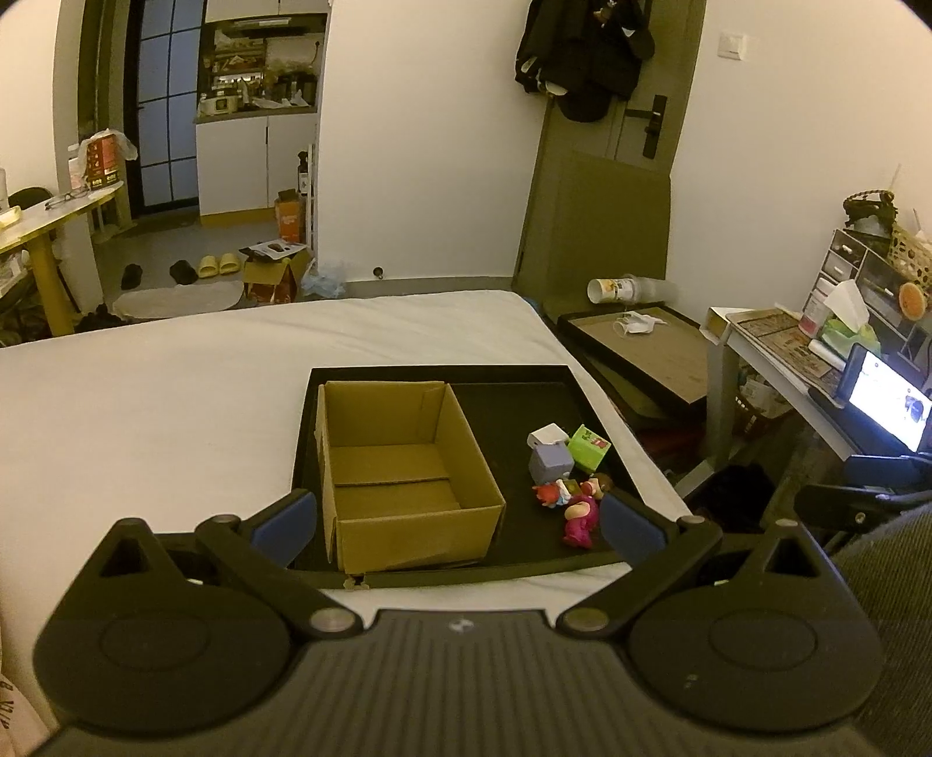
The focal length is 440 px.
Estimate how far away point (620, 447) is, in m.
0.602
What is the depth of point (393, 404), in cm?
53.0
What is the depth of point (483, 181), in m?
1.702
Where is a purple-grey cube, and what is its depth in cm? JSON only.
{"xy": [551, 462], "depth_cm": 52.2}
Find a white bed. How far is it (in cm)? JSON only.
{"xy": [175, 396], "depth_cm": 57.7}
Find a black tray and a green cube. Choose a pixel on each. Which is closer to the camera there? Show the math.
Black tray: at (513, 408), depth ≈ 65.8 cm
Green cube: at (590, 447), depth ≈ 54.4 cm
Compare the depths: 54.4 < 65.8
Answer: green cube
